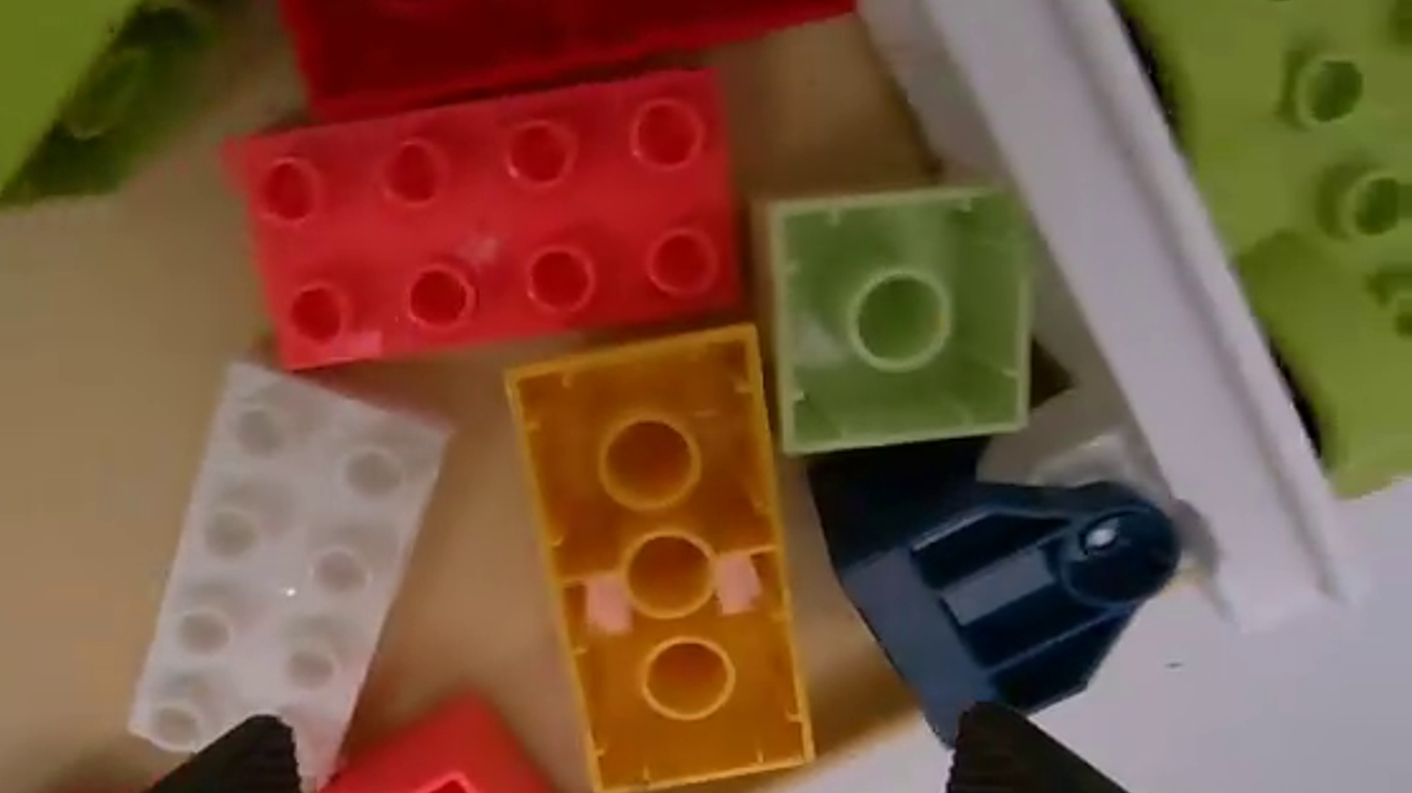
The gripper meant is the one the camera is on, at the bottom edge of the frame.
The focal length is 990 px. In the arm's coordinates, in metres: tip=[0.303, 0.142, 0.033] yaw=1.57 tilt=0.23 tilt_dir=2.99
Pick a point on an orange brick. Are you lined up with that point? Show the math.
Orange brick: at (670, 573)
Where the gripper would land: (616, 593)
Gap right in the picture ≈ 0.007 m
Gap up in the picture ≈ 0.002 m
Picture right, in the arm's axes = (cos(yaw), sin(yaw)) = (cos(1.57), sin(1.57)) = (0.001, 1.000)
Picture up, in the arm's axes = (-sin(yaw), cos(yaw)) = (-1.000, 0.001)
Move = gap right · picture right + gap up · picture up = 0.007 · (0.001, 1.000) + 0.002 · (-1.000, 0.001) = (-0.002, 0.007) m
New position = tip + move = (0.303, 0.142) + (-0.002, 0.007) = (0.301, 0.149) m
Distance to move = √((-0.002)² + 0.007²) = 0.007 m
Lined up (within 0.02 m)? 0.007 < 0.02, so yes
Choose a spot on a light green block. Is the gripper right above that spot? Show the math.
Light green block: at (898, 323)
Where the gripper would land: (616, 593)
Gap right in the picture ≈ 0.036 m
Gap up in the picture ≈ 0.037 m
Picture right, in the arm's axes = (cos(yaw), sin(yaw)) = (cos(1.57), sin(1.57)) = (0.001, 1.000)
Picture up, in the arm's axes = (-sin(yaw), cos(yaw)) = (-1.000, 0.001)
Move = gap right · picture right + gap up · picture up = 0.036 · (0.001, 1.000) + 0.037 · (-1.000, 0.001) = (-0.037, 0.036) m
New position = tip + move = (0.303, 0.142) + (-0.037, 0.036) = (0.266, 0.178) m
Distance to move = √((-0.037)² + 0.036²) = 0.052 m
Lined up (within 0.02 m)? 0.052 ≥ 0.02, so no
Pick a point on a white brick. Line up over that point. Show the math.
White brick: at (285, 563)
Where the gripper would land: (616, 593)
Gap right in the picture ≈ -0.048 m
Gap up in the picture ≈ 0.001 m
Picture right, in the arm's axes = (cos(yaw), sin(yaw)) = (cos(1.57), sin(1.57)) = (0.001, 1.000)
Picture up, in the arm's axes = (-sin(yaw), cos(yaw)) = (-1.000, 0.001)
Move = gap right · picture right + gap up · picture up = -0.048 · (0.001, 1.000) + 0.001 · (-1.000, 0.001) = (-0.001, -0.048) m
New position = tip + move = (0.303, 0.142) + (-0.001, -0.048) = (0.302, 0.094) m
Distance to move = √((-0.001)² + (-0.048)²) = 0.048 m
Lined up to begin with (within 0.02 m)? 0.048 ≥ 0.02, so no
